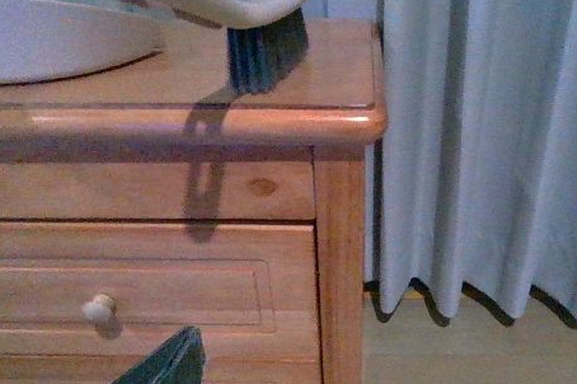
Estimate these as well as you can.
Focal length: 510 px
Aligning the TCP with the pale handle at (99,312) requires a shift to the left.
The gripper's remaining advance to be level with the pale handle at (99,312) is 26.3 centimetres.
